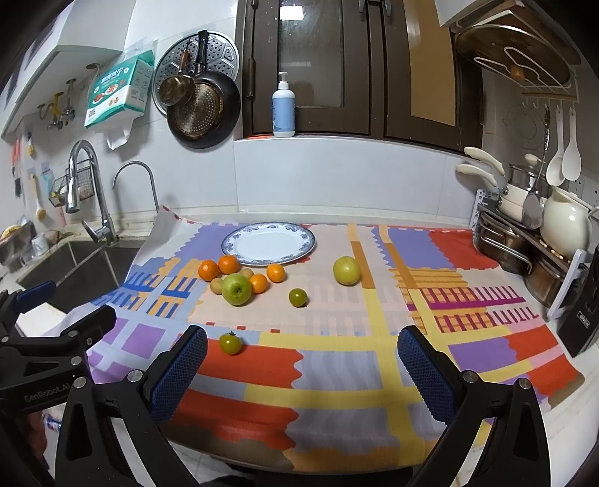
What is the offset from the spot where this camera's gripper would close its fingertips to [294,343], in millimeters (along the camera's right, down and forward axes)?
(-12, 77, 162)

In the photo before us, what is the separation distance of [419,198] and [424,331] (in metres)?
0.423

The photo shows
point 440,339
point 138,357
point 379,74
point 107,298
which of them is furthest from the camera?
point 379,74

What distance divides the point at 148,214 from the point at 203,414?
2.323ft

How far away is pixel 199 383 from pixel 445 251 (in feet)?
1.964

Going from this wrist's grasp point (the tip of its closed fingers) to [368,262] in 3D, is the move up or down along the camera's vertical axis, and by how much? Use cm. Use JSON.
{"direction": "up", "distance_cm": 2.6}

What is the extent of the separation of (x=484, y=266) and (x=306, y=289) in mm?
457

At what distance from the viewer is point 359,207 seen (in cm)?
61.1

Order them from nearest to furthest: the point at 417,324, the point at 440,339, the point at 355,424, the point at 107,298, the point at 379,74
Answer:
the point at 355,424
the point at 440,339
the point at 417,324
the point at 107,298
the point at 379,74

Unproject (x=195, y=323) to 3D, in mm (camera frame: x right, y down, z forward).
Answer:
(-163, 99, 315)

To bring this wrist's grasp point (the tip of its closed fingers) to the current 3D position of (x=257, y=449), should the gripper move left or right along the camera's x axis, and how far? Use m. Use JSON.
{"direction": "left", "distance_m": 0.044}

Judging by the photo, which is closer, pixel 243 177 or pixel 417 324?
pixel 417 324

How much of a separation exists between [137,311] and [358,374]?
370 millimetres

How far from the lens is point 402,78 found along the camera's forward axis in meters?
0.463

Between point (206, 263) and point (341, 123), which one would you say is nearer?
point (206, 263)

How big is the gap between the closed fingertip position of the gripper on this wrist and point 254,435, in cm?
15.1

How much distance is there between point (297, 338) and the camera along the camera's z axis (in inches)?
11.78

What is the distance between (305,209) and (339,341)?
414mm

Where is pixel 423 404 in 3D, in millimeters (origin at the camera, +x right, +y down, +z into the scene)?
(137, 166, 196)

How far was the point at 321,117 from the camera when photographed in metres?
0.557

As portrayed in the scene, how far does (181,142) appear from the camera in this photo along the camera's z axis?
52.9 centimetres

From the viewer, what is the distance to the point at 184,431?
6.42 inches

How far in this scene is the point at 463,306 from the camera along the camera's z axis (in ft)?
1.107

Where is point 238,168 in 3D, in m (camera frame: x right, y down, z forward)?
(-0.176, -0.243, 0.579)

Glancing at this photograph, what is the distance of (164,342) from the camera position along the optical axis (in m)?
0.275

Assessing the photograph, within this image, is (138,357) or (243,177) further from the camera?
(243,177)

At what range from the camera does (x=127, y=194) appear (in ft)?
2.062
